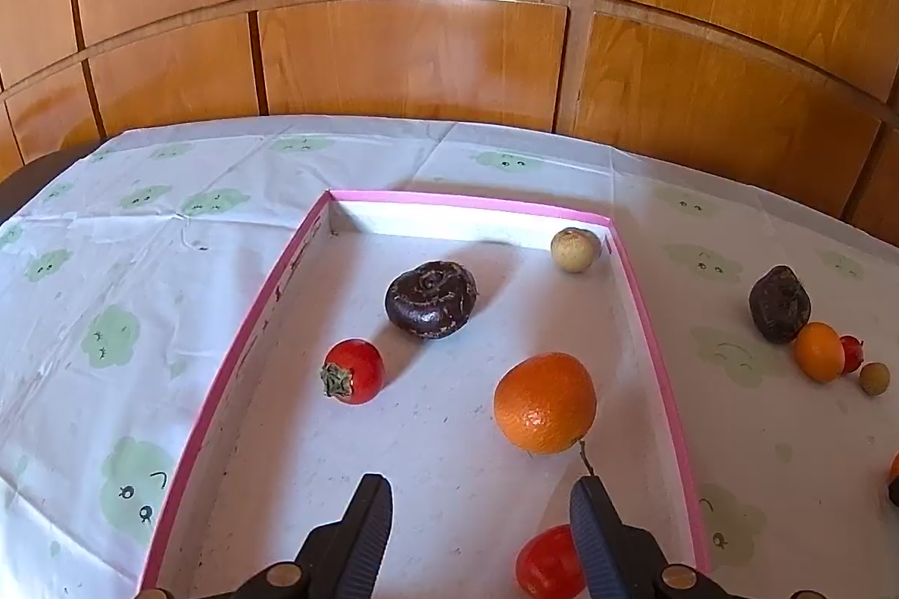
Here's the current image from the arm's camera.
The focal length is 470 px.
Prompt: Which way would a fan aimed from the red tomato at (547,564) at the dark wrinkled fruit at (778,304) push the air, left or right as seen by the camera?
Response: right

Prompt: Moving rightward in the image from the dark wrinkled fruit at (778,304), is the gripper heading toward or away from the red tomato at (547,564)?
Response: away from

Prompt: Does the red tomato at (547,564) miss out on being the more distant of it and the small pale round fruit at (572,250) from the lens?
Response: yes

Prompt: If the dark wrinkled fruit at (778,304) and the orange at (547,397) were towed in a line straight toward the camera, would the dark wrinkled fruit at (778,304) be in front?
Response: no

